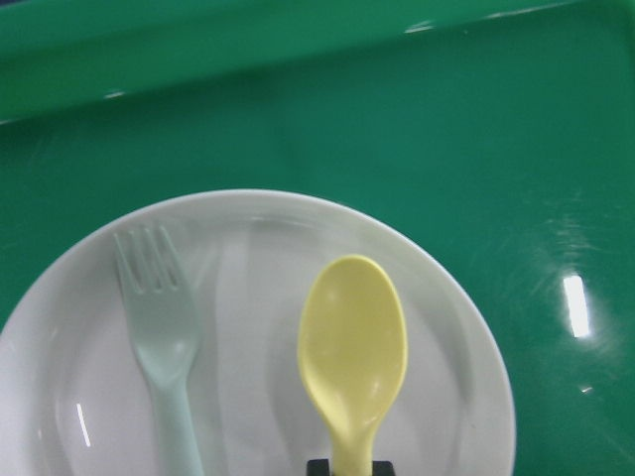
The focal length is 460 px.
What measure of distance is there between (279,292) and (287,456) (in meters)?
0.06

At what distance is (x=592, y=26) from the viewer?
0.541ft

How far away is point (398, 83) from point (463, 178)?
4.2 cm

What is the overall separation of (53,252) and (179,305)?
0.170ft

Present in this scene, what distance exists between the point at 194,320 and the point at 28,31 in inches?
4.17

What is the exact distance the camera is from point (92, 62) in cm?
15.2

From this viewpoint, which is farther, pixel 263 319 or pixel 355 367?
pixel 263 319

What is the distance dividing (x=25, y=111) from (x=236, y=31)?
8.0 cm

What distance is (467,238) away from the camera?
0.566 ft

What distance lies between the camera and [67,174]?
16.8 cm

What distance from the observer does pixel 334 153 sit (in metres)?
0.17

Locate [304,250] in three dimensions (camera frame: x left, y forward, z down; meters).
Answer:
(0.005, 0.167, 0.003)

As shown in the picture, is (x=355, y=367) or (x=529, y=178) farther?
(x=529, y=178)

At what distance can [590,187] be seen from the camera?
171 mm

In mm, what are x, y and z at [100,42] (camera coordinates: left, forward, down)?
(69, 146, -63)

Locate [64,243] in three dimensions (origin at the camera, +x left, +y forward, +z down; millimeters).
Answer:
(94, 172, 1)

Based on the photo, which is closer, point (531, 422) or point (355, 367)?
point (355, 367)

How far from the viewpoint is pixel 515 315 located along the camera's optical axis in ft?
0.57

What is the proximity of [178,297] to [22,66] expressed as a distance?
0.09m

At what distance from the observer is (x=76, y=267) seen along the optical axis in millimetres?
158

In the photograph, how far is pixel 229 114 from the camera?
0.547ft
